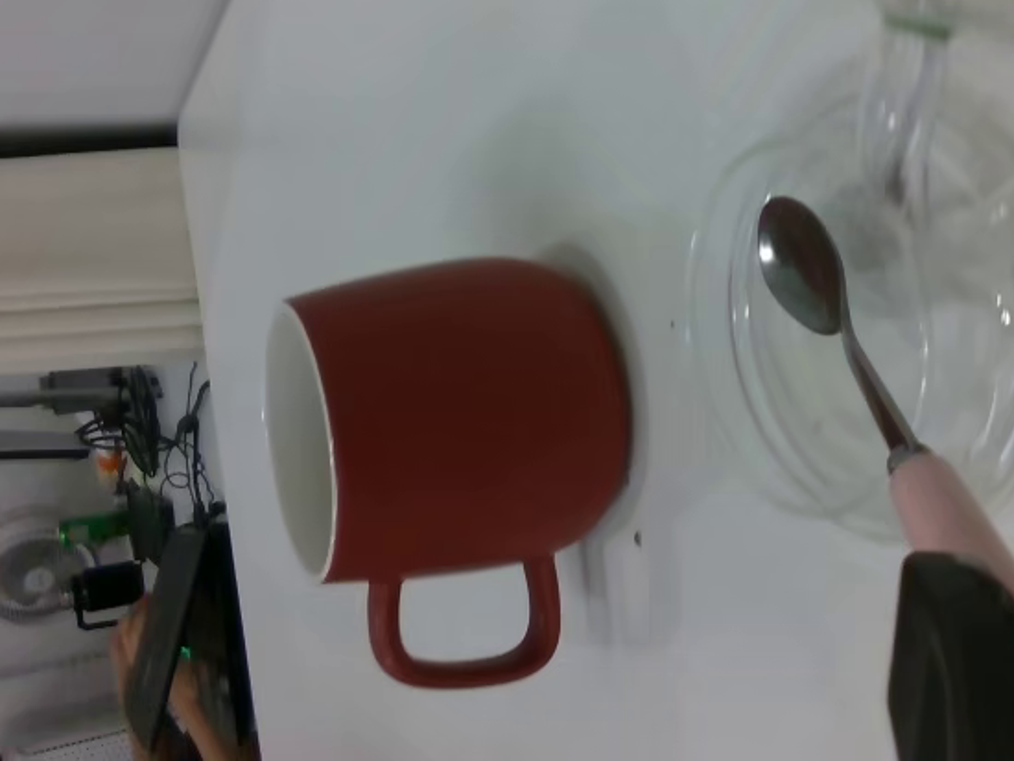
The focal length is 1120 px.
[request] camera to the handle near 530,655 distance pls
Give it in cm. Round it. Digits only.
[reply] 33
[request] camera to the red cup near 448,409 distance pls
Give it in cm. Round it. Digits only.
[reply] 29
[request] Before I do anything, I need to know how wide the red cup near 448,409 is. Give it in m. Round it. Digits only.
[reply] 0.11
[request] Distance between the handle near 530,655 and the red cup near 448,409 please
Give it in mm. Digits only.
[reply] 90
